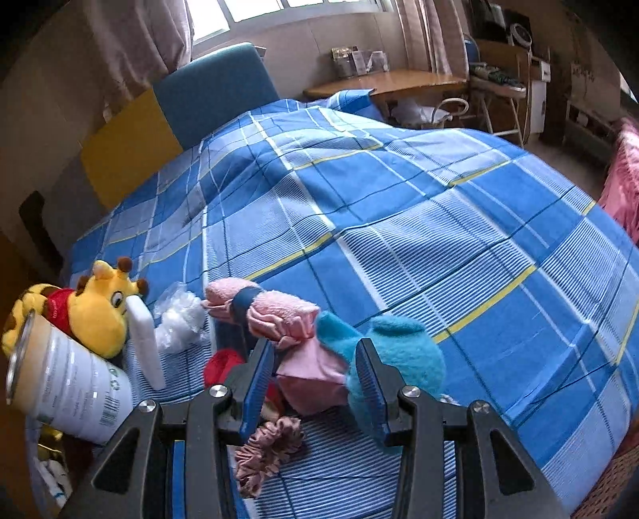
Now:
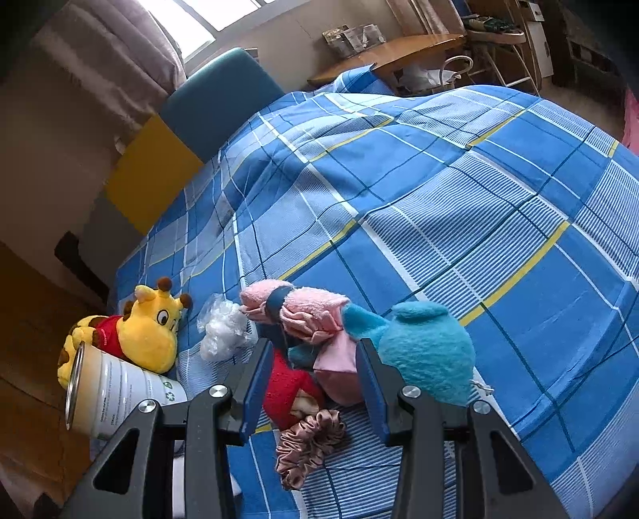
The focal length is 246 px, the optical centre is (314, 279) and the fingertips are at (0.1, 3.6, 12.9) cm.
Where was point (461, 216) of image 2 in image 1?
[436, 247]
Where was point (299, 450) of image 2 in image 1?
[259, 457]
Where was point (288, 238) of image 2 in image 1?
[259, 240]
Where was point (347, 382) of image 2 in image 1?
[311, 390]
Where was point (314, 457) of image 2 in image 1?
[271, 465]
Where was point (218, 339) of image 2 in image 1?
[173, 332]
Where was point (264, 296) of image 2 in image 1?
[231, 293]
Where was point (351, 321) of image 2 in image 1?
[324, 330]
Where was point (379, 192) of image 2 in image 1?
[358, 211]
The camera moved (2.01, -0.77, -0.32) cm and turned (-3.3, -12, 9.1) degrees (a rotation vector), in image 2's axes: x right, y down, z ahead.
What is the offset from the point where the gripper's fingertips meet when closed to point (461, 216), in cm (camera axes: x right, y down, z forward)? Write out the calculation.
Match in image 1: (436, 247)
Lens distortion: too large to triangulate
Estimated depth ≈ 19.8 cm
Right of the camera ≈ 14.1 cm
Down from the camera ≈ -6.0 cm
Offset = (right, down, depth) − fingertips = (14.1, -6.0, 19.8) − (0.1, 3.6, 12.9) = (14.0, -9.6, 6.9) cm
Between the fingers? no
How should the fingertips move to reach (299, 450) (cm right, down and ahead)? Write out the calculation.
Match in image 1: (259, 457)
Lens distortion: too large to triangulate
Estimated depth ≈ 14.1 cm
Right of the camera ≈ -1.0 cm
Down from the camera ≈ 12.0 cm
Offset = (right, down, depth) − fingertips = (-1.0, 12.0, 14.1) − (0.1, 3.6, 12.9) = (-1.1, 8.4, 1.2) cm
Between the fingers? no
